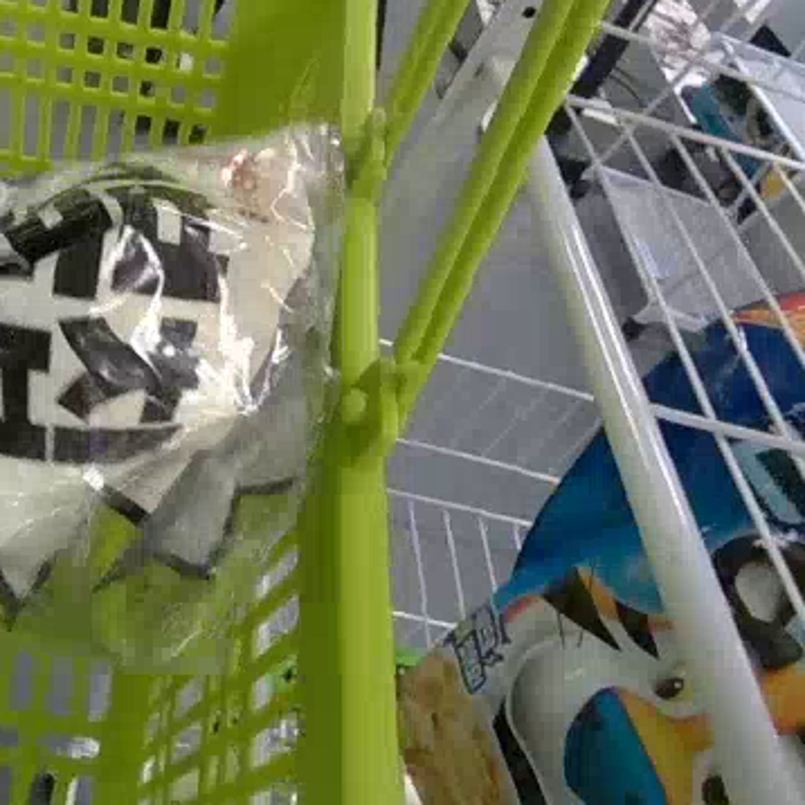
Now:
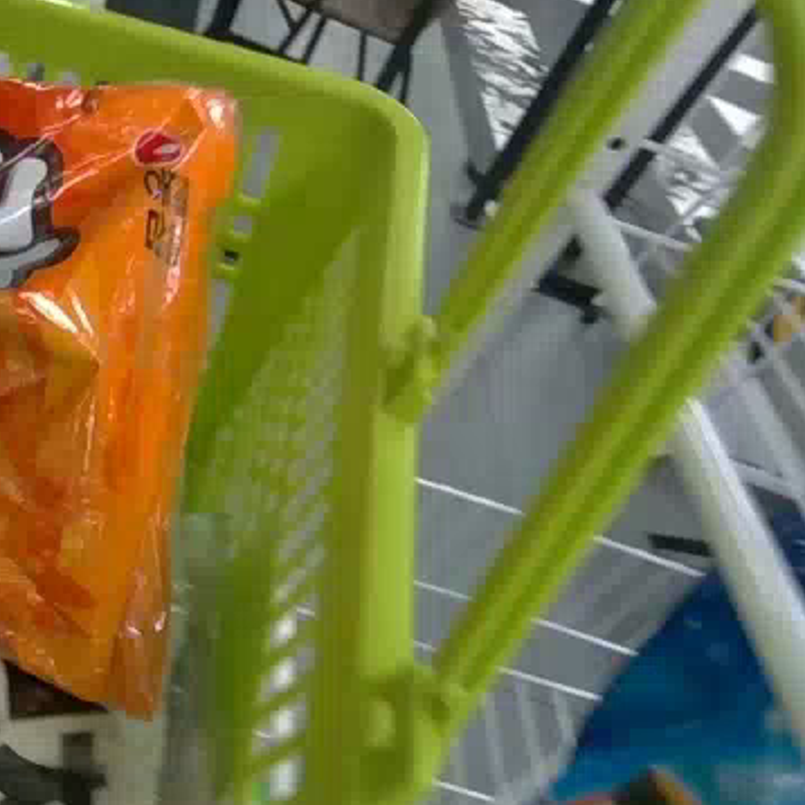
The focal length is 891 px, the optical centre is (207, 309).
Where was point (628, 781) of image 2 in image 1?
[557, 579]
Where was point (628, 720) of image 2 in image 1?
[561, 534]
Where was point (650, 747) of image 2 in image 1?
[576, 552]
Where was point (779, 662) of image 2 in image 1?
[616, 437]
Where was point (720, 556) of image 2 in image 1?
[584, 363]
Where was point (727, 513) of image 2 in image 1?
[590, 328]
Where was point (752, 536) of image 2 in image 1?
[607, 344]
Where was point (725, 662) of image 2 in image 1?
hidden
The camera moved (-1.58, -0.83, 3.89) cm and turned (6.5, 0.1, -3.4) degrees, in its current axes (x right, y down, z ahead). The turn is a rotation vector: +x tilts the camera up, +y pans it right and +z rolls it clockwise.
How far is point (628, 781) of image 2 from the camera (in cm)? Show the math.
Match in image 1: (557, 579)
Lens distortion: too large to triangulate
Depth by eye ≈ 34.0 cm
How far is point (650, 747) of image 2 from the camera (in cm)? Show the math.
Match in image 1: (576, 552)
Lens distortion: small
With the camera's turn undone = (576, 552) rotated by (-6.5, -0.1, 3.4) degrees = (570, 687)
Parallax in x = 570 − 650 = -80 px
Pixels from centre = 570 − 207 = 363 px
Depth = (focal length × move right − pixels from centre × move ahead) / parallax = (891 × (-1.58) − 363 × 3.89) / (-80) = (-1407.78 − 1412.07) / (-80) = -2819.85 / (-80) = 35.2 cm
